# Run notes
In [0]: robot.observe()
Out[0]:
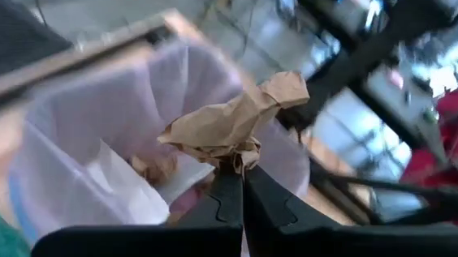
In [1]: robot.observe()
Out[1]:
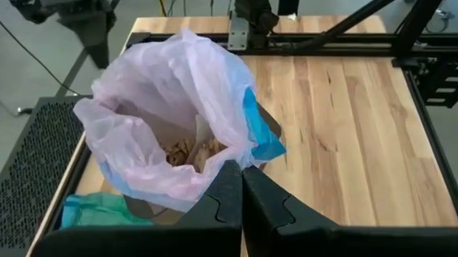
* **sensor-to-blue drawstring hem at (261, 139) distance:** 12 centimeters
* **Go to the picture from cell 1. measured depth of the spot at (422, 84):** 75 centimeters
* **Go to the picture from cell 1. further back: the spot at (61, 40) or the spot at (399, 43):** the spot at (61, 40)
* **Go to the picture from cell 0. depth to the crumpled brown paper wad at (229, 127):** 10 centimeters
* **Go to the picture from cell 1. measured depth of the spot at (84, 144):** 59 centimeters
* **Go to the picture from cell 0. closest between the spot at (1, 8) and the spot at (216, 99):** the spot at (216, 99)
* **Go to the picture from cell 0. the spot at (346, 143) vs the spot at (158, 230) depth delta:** 253 centimeters
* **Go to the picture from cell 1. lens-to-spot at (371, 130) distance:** 58 centimeters
